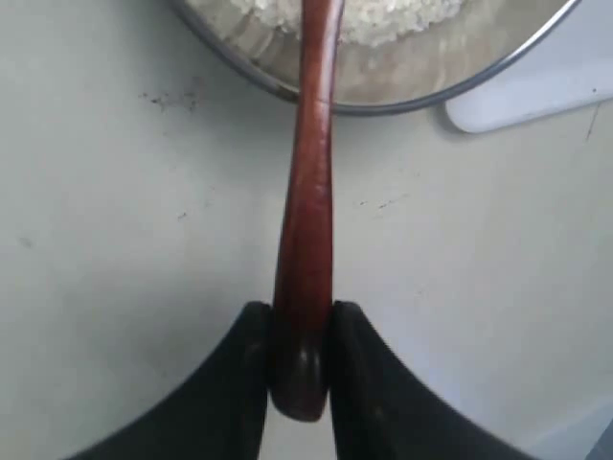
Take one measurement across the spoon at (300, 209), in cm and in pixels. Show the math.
Physical size ~ 1.1 cm
Edge pixels: (284, 208), (332, 211)
Size in the image = sqrt((332 - 284)**2 + (211 - 208)**2) = 48 px
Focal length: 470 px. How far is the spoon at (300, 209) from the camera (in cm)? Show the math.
Depth = focal length * physical size / size in the image = 470 * 1.1 / 48 = 10.8 cm
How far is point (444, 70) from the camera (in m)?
0.136
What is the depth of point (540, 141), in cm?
27.2
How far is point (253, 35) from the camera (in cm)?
12.7
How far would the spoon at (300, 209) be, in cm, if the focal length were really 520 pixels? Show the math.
Depth = focal length * physical size / size in the image = 520 * 1.1 / 48 = 11.9 cm
